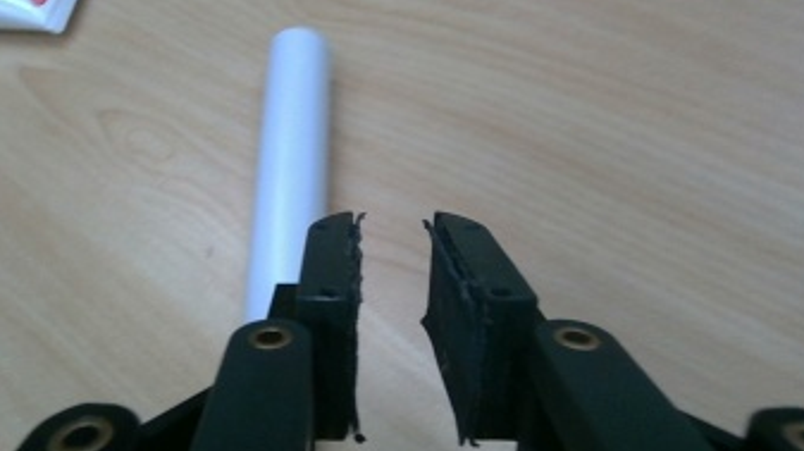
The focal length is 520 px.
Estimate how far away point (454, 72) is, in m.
0.213
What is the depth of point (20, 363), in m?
0.170
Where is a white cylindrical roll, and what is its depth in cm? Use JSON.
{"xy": [292, 180], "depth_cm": 17.4}
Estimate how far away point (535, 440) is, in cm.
7.2
